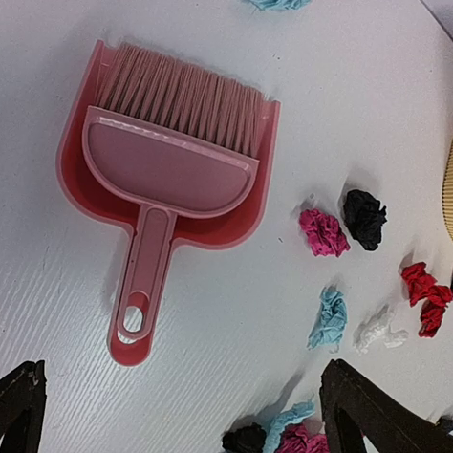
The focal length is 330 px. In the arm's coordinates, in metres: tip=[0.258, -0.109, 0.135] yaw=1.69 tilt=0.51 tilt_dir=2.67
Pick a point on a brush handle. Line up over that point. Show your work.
Brush handle: pixel (151, 243)
Spot straight below the gripper: (135, 305)
Error right in the picture: about 0.011 m
Error up in the picture: about 0.036 m
Picture right, in the arm's axes = (cos(yaw), sin(yaw)) = (cos(1.69), sin(1.69)) = (-0.119, 0.993)
Picture up, in the arm's axes = (-sin(yaw), cos(yaw)) = (-0.993, -0.119)
Move = error right * picture right + error up * picture up = 0.011 * (-0.119, 0.993) + 0.036 * (-0.993, -0.119) = (-0.037, 0.007) m
New position = tip + move = (0.258, -0.109) + (-0.037, 0.007) = (0.221, -0.102) m
Length of the move = sqrt((-0.037)^2 + 0.007^2) = 0.038 m
Lined up to begin with (within 0.02 m)? 0.038 >= 0.02, so no
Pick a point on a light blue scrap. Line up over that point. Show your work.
Light blue scrap: pixel (328, 331)
Spot straight below the gripper: (135, 305)
Error right in the picture: about 0.162 m
Error up in the picture: about -0.047 m
Picture right, in the arm's axes = (cos(yaw), sin(yaw)) = (cos(1.69), sin(1.69)) = (-0.119, 0.993)
Picture up, in the arm's axes = (-sin(yaw), cos(yaw)) = (-0.993, -0.119)
Move = error right * picture right + error up * picture up = 0.162 * (-0.119, 0.993) + (-0.047) * (-0.993, -0.119) = (0.027, 0.166) m
New position = tip + move = (0.258, -0.109) + (0.027, 0.166) = (0.285, 0.057) m
Length of the move = sqrt(0.027^2 + 0.166^2) = 0.168 m
Lined up to begin with (within 0.02 m)? 0.168 >= 0.02, so no
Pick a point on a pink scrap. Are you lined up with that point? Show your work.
Pink scrap: pixel (328, 240)
Spot straight below the gripper: (135, 305)
Error right in the picture: about 0.152 m
Error up in the picture: about 0.032 m
Picture right, in the arm's axes = (cos(yaw), sin(yaw)) = (cos(1.69), sin(1.69)) = (-0.119, 0.993)
Picture up, in the arm's axes = (-sin(yaw), cos(yaw)) = (-0.993, -0.119)
Move = error right * picture right + error up * picture up = 0.152 * (-0.119, 0.993) + 0.032 * (-0.993, -0.119) = (-0.050, 0.147) m
New position = tip + move = (0.258, -0.109) + (-0.050, 0.147) = (0.208, 0.038) m
Length of the move = sqrt((-0.050)^2 + 0.147^2) = 0.155 m
Lined up (within 0.02 m)? 0.155 >= 0.02, so no
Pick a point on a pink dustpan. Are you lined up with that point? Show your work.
Pink dustpan: pixel (164, 170)
Spot straight below the gripper: (135, 305)
Error right in the picture: about 0.023 m
Error up in the picture: about 0.081 m
Picture right, in the arm's axes = (cos(yaw), sin(yaw)) = (cos(1.69), sin(1.69)) = (-0.119, 0.993)
Picture up, in the arm's axes = (-sin(yaw), cos(yaw)) = (-0.993, -0.119)
Move = error right * picture right + error up * picture up = 0.023 * (-0.119, 0.993) + 0.081 * (-0.993, -0.119) = (-0.083, 0.013) m
New position = tip + move = (0.258, -0.109) + (-0.083, 0.013) = (0.175, -0.096) m
Length of the move = sqrt((-0.083)^2 + 0.013^2) = 0.084 m
Lined up (within 0.02 m)? 0.084 >= 0.02, so no
